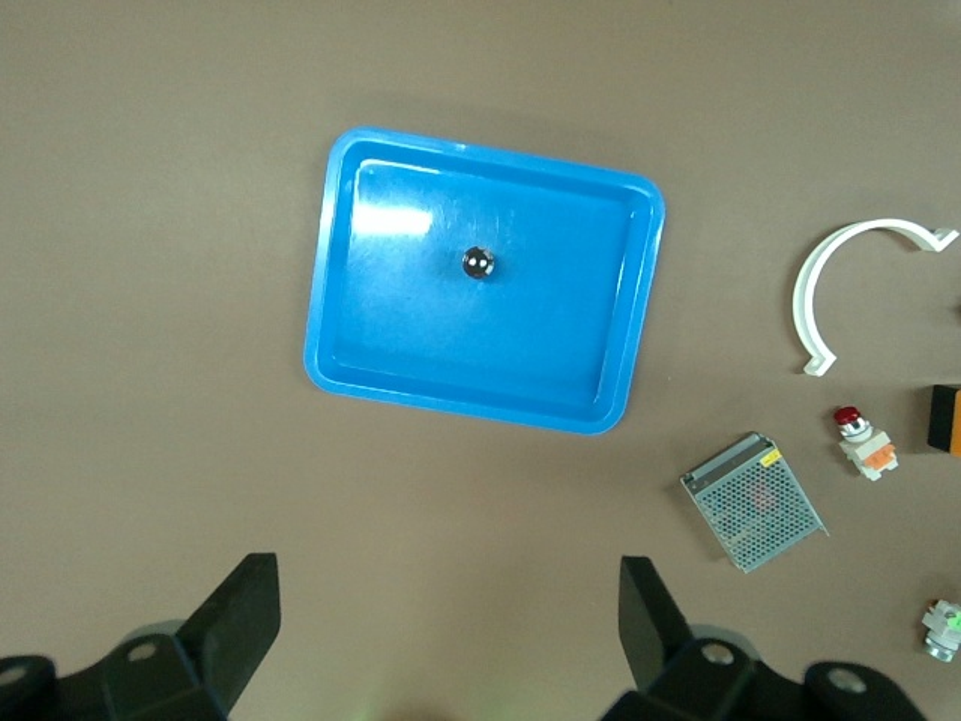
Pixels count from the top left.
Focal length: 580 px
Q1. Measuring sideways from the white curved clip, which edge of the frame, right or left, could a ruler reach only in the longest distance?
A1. left

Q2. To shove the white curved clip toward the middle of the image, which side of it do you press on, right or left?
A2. right

